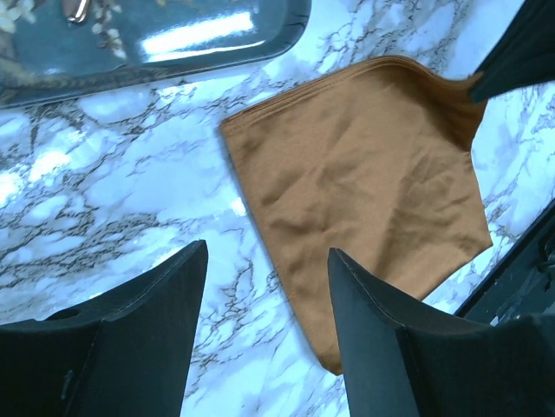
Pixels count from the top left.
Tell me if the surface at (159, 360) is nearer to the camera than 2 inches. No
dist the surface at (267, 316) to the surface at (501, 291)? Estimated: 13.5 inches.
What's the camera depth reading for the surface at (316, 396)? Estimated at 12.5 inches.
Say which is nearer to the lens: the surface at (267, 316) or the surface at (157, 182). The surface at (157, 182) is closest.
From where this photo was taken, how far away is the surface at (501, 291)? It's about 17.4 inches away.
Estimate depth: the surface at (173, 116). Estimated at 8.7 inches.
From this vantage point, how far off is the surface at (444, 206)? 14.0 inches.
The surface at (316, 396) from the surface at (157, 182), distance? Approximately 9.6 inches.
